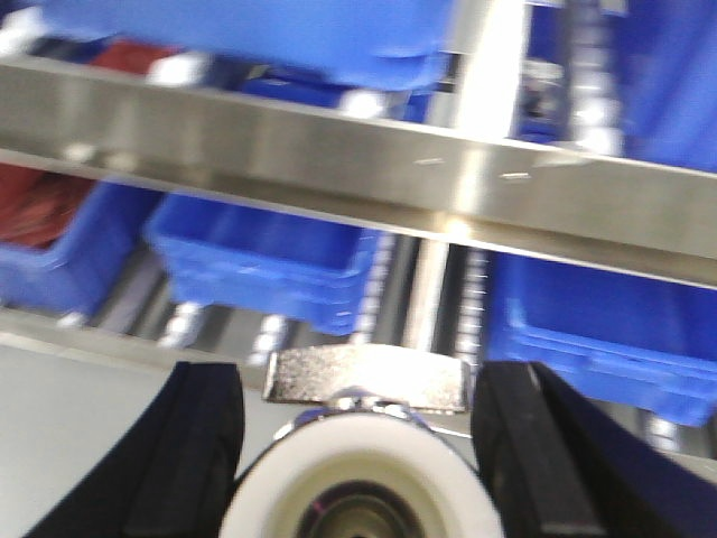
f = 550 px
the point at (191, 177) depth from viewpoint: 40.9 centimeters.
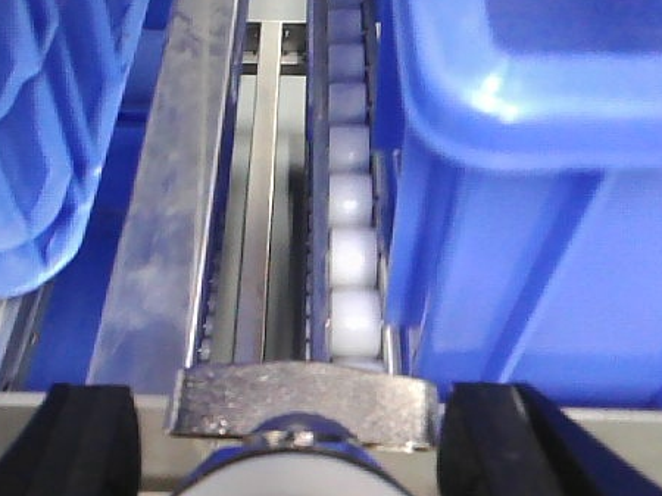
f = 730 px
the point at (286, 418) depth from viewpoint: 19.6 centimeters.
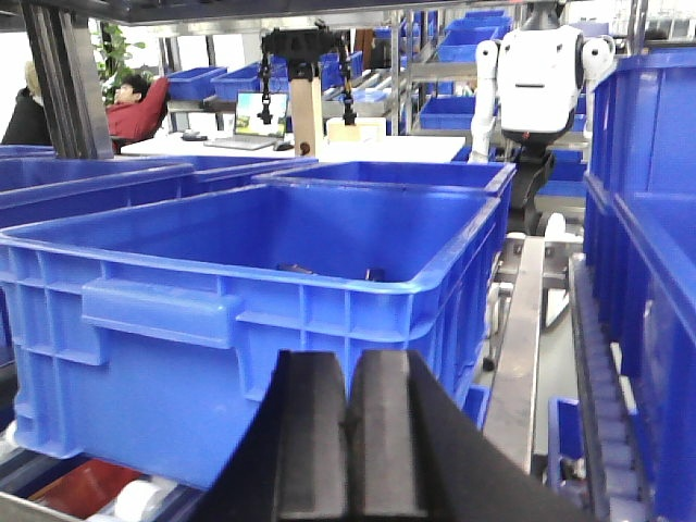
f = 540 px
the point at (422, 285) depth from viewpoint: 28.4 centimeters.
